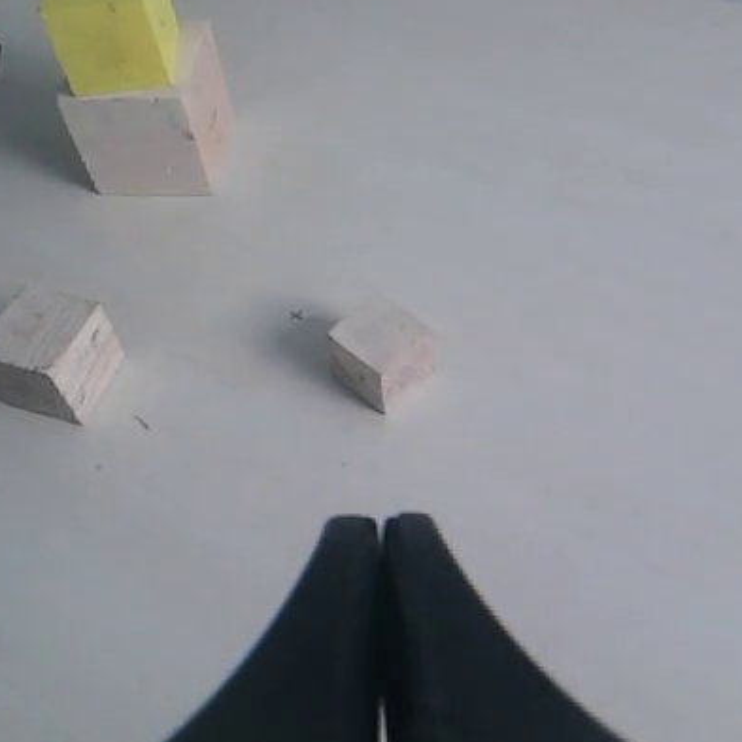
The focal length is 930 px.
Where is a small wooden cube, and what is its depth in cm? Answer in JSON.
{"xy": [51, 354], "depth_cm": 47.8}
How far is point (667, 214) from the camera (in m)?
0.562
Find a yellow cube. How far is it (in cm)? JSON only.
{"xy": [104, 8], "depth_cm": 51.8}
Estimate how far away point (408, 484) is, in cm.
46.8
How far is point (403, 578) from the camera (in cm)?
9.8
